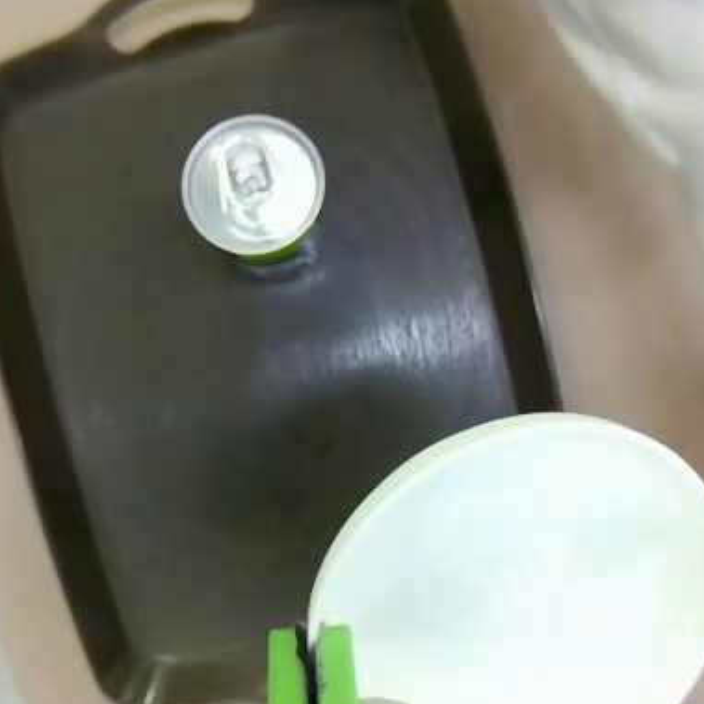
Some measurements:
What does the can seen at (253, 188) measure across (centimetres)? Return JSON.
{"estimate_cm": 5.1}
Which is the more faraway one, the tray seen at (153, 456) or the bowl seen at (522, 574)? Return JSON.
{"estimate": "tray"}
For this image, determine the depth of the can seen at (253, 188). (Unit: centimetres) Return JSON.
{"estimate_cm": 23.3}
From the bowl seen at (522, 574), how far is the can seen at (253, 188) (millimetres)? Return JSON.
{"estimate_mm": 159}
